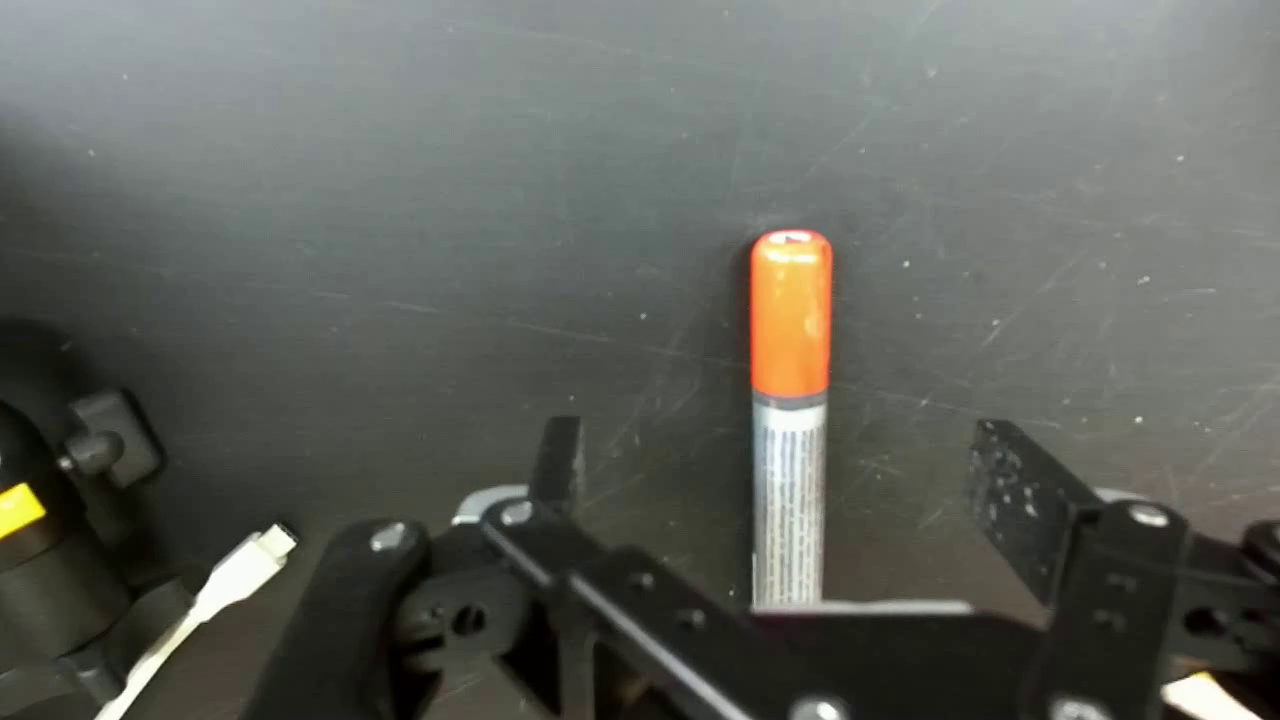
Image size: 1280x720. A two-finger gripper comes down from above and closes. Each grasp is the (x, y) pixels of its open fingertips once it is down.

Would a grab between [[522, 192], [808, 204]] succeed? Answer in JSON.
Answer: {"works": false, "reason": "finger_hits_object"}

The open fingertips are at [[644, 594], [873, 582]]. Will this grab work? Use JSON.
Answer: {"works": false, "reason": "off_balance"}

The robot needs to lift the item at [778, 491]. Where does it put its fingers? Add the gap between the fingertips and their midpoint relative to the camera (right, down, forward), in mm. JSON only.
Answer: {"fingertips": [[705, 424], [860, 411]], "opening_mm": 40, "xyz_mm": [36, 14, 187]}

